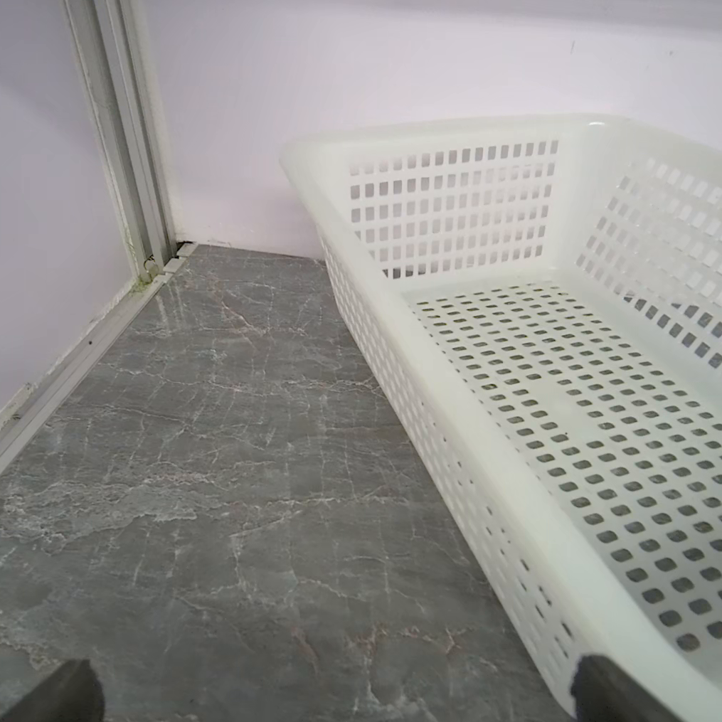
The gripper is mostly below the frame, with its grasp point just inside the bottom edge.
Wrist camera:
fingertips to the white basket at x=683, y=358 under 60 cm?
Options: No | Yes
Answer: Yes
